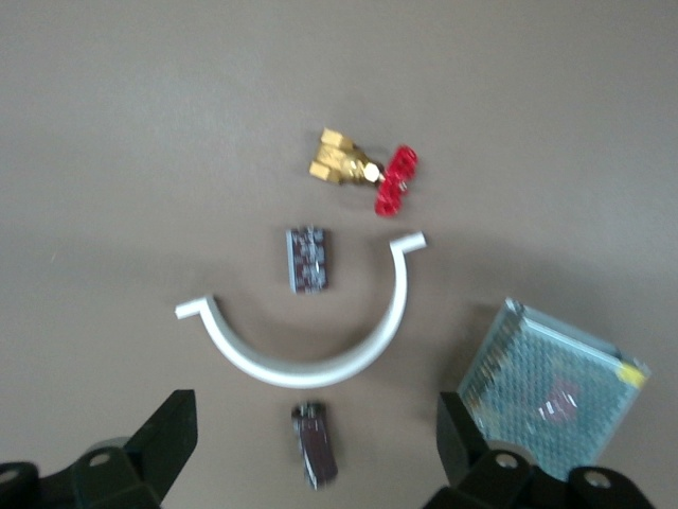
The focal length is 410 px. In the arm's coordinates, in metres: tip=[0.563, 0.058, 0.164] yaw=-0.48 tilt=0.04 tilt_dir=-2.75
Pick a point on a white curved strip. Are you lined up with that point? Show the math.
White curved strip: pixel (298, 375)
Where the gripper would land: (335, 310)
Offset right in the image ≈ -0.030 m
Offset up in the image ≈ -0.047 m
Image right, in the arm's axes = (cos(yaw), sin(yaw)) = (cos(-0.48), sin(-0.48)) = (0.887, -0.462)
Image up, in the arm's axes = (-sin(yaw), cos(yaw)) = (0.462, 0.887)
Move = offset right × image right + offset up × image up = -0.030 × (0.887, -0.462) + (-0.047) × (0.462, 0.887) = (-0.048, -0.028) m
Goal = tip + move = (0.563, 0.058) + (-0.048, -0.028) = (0.515, 0.030) m
Length of the move = √((-0.048)² + (-0.028)²) = 0.056 m
Lined up (within 0.02 m)? 0.056 ≥ 0.02, so no
